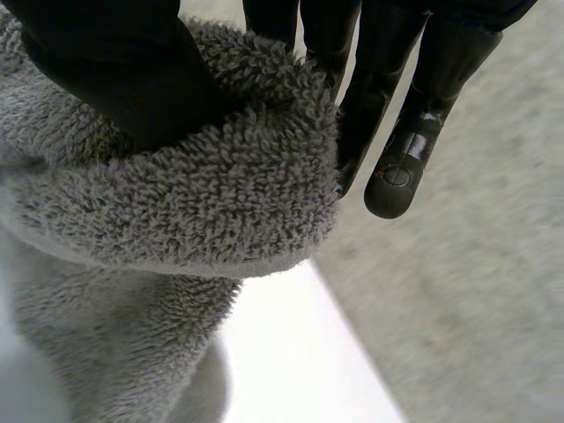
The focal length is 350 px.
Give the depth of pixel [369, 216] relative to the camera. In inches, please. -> roughly 25.1 inches
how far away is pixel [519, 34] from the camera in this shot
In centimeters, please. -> roughly 54.9 centimeters
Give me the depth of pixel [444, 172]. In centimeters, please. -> roughly 58.7 centimeters
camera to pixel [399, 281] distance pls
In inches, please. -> roughly 24.0 inches
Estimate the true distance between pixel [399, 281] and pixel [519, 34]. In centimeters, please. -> roughly 44.5 centimeters
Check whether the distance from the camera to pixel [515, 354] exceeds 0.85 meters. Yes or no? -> no
